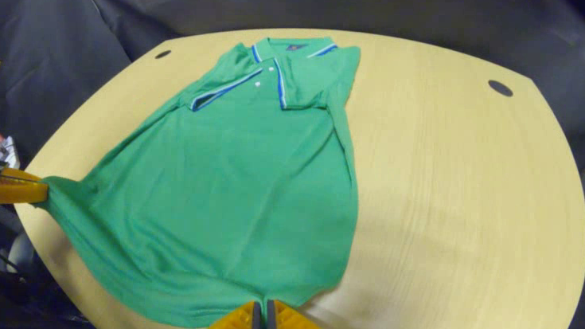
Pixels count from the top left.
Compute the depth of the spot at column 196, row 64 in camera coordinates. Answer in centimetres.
52.2
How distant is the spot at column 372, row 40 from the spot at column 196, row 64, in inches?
15.9
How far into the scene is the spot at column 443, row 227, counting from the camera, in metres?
0.206
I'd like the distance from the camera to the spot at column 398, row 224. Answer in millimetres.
216
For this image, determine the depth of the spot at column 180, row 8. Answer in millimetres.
608
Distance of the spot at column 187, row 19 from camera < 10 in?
No.
